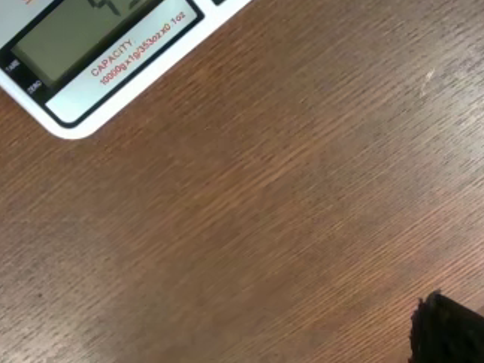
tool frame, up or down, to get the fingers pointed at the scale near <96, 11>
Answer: up
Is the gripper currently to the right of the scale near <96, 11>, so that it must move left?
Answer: yes
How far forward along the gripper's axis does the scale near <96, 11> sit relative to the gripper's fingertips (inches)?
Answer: 4.1 inches
